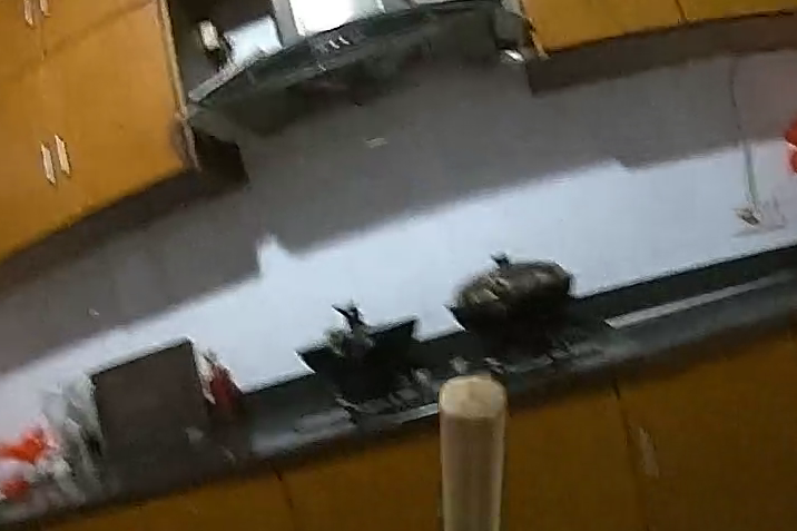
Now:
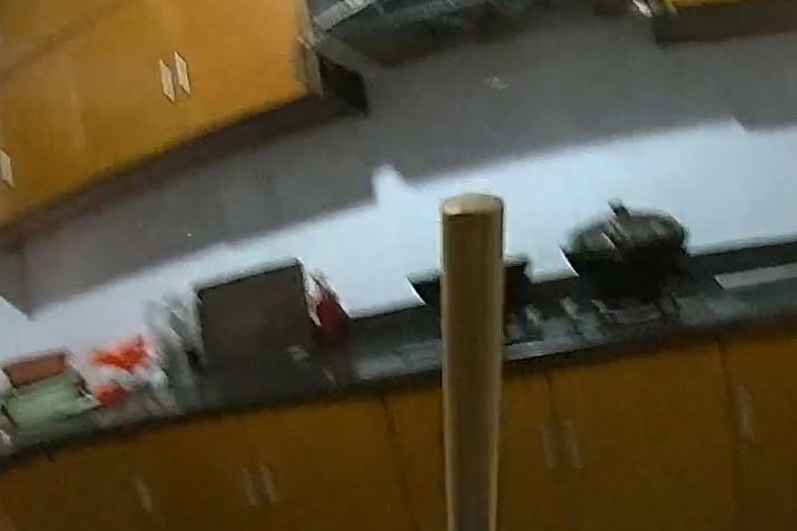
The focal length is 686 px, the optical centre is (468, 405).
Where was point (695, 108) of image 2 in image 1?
[573, 152]
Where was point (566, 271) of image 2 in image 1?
[452, 327]
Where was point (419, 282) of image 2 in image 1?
[306, 352]
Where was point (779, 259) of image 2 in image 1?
[669, 294]
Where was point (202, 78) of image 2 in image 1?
[81, 159]
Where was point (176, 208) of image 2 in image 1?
[66, 294]
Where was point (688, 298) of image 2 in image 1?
[578, 344]
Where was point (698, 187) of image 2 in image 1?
[582, 230]
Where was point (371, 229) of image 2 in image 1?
[257, 303]
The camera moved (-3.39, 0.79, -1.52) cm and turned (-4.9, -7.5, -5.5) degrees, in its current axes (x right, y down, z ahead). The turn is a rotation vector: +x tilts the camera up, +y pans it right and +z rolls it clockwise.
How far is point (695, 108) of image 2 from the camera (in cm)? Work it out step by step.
Match in image 1: (573, 152)
Lens distortion: too large to triangulate
Estimated depth: about 175.6 cm
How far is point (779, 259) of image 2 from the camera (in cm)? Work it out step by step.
Match in image 1: (669, 294)
Lens distortion: too large to triangulate
Estimated depth: about 179.4 cm
